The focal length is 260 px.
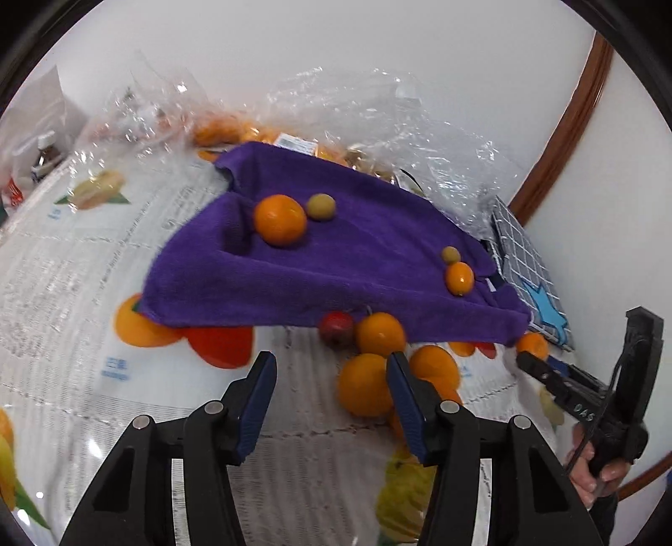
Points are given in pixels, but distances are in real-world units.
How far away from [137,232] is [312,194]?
0.613 feet

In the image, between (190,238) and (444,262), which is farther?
(444,262)

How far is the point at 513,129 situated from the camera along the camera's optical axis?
1.401ft

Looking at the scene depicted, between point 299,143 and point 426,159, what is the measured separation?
0.202m

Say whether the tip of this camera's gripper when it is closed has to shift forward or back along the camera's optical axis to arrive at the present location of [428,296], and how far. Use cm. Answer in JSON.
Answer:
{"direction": "forward", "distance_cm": 4.1}

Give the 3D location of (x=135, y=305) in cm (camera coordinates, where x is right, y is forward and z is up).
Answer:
(-11.2, 11.6, -0.8)

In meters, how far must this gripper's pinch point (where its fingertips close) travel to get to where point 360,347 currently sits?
0.026

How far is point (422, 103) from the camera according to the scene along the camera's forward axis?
385 millimetres

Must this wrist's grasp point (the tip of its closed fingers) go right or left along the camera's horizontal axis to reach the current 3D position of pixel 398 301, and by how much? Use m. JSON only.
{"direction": "right", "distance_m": 0.043}

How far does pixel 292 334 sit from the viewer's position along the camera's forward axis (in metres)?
0.155

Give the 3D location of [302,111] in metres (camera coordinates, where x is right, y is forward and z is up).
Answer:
(-0.046, 0.322, 0.275)

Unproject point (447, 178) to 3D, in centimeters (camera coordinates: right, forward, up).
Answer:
(18.9, 36.7, 18.6)

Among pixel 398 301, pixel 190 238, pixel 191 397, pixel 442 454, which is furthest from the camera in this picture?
pixel 398 301

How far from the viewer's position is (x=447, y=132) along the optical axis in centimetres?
32.0

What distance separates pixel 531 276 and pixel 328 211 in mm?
430

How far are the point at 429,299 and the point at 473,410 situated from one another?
9.9cm

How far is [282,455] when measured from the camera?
0.339ft

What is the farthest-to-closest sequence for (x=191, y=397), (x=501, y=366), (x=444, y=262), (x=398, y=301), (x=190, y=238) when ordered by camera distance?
(x=444, y=262), (x=501, y=366), (x=398, y=301), (x=190, y=238), (x=191, y=397)

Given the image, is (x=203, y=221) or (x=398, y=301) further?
(x=398, y=301)

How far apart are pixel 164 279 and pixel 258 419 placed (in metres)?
0.091

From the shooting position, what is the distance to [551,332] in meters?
0.303

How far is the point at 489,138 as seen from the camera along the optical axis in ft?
1.475

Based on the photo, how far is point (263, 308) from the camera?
141 millimetres

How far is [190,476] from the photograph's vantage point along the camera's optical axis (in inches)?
1.78

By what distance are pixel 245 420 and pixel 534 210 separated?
2.739 ft

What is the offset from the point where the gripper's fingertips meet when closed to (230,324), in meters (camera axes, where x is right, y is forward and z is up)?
(-0.057, 0.007, 0.016)
